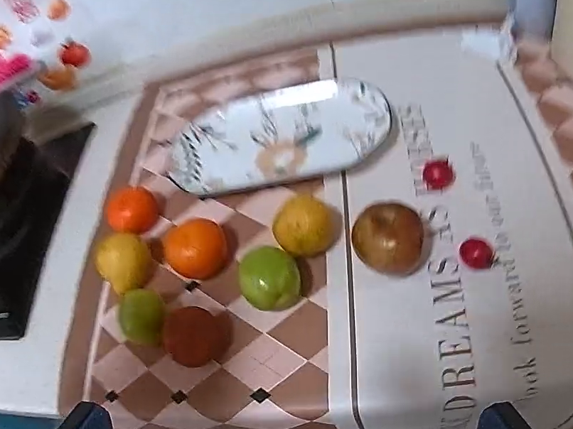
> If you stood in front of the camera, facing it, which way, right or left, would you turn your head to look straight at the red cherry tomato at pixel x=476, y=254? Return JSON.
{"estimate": "left"}
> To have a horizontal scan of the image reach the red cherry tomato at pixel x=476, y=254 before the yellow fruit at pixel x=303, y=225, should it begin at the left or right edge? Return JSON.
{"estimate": "right"}
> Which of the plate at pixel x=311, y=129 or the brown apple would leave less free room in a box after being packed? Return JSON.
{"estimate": "the plate"}
